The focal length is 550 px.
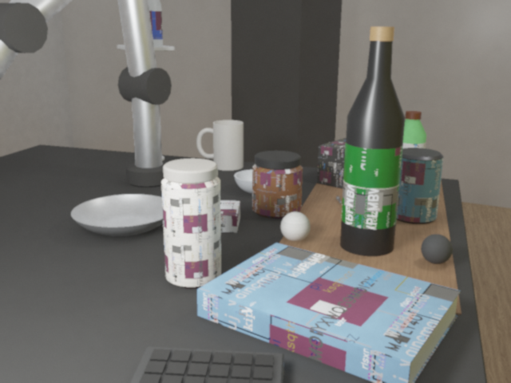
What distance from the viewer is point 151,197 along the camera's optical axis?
91.4 cm

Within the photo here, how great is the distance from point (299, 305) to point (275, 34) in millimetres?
1450

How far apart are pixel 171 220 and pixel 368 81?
309 mm

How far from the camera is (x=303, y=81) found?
194.5cm

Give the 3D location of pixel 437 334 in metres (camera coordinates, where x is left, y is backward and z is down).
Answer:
(-0.180, -0.544, 0.142)

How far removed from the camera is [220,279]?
612 millimetres

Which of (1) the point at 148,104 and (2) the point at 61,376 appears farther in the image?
(1) the point at 148,104

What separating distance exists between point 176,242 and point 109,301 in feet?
0.332

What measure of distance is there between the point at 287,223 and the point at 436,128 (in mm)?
2864

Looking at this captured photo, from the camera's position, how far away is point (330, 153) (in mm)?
1057

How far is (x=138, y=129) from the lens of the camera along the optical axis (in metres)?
1.049

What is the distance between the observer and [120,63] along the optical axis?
4.288 metres

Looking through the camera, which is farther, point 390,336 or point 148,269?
point 148,269

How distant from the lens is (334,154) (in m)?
1.053

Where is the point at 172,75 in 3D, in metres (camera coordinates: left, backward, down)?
(0.617, -4.113, -0.867)

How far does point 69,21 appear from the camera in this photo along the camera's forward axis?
14.412 feet

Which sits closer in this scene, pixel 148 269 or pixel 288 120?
pixel 148 269
